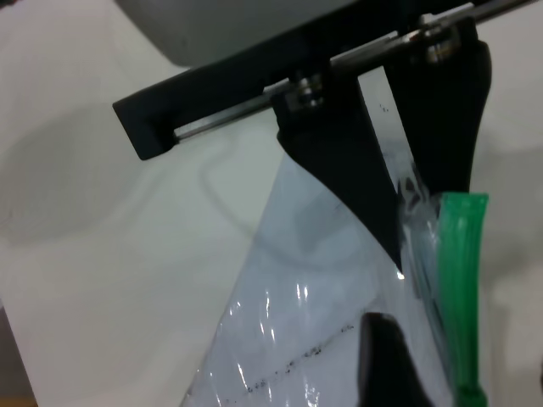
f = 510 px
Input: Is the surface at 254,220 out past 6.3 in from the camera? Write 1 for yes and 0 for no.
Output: 1
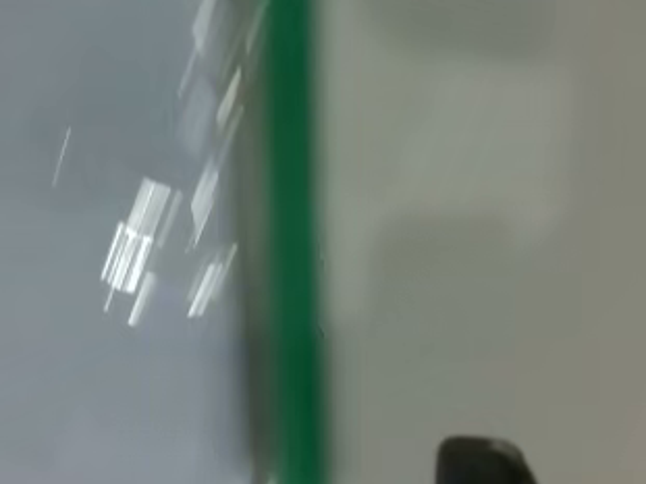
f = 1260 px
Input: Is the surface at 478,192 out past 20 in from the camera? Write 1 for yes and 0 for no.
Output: 0
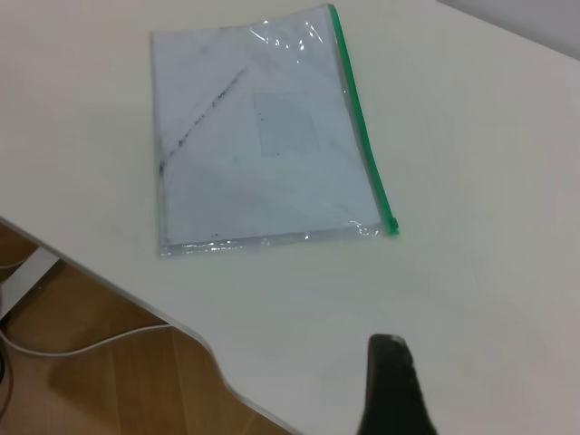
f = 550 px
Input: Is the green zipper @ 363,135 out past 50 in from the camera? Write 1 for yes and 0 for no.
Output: 0
